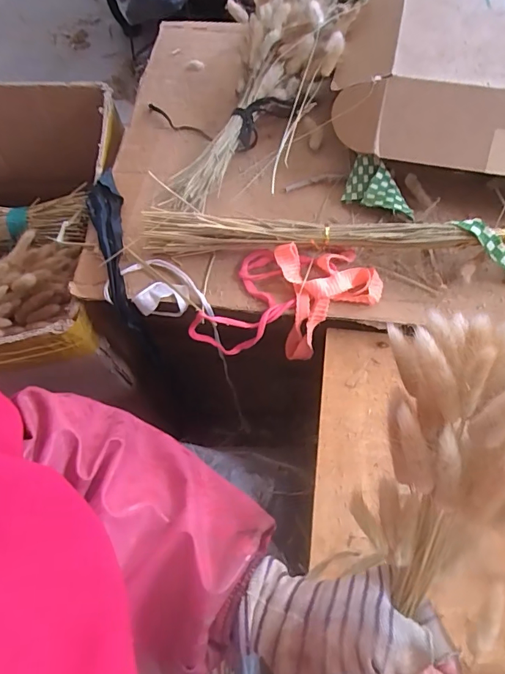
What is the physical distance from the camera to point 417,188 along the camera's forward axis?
18.64 inches

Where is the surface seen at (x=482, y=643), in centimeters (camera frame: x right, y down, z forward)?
(12.0, 15.9, 24.7)

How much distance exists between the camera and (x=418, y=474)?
244 mm

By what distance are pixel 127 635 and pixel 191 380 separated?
1.637 ft

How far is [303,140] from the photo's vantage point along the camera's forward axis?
0.523m

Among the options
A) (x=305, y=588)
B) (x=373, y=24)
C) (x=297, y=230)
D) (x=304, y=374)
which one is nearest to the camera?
(x=305, y=588)

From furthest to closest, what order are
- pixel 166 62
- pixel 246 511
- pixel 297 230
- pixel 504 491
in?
pixel 166 62, pixel 297 230, pixel 246 511, pixel 504 491

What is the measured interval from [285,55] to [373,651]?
22.41 inches

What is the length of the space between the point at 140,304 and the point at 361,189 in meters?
0.267

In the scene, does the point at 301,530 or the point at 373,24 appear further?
the point at 373,24

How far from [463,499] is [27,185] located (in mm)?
845

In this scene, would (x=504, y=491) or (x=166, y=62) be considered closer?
(x=504, y=491)

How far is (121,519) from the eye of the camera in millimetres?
289

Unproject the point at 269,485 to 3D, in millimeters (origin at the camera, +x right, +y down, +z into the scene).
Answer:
(16, 144, 450)

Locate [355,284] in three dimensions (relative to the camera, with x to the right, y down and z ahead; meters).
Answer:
(0.100, -0.052, 0.431)

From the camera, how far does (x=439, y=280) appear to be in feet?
1.411

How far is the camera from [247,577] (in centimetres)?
28.1

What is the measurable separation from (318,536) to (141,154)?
46.2cm

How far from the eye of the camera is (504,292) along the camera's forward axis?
16.80 inches

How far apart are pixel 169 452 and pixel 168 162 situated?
339 millimetres

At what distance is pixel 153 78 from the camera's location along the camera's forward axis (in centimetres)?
59.5

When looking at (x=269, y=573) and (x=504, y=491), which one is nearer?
(x=504, y=491)

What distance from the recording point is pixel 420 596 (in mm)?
257
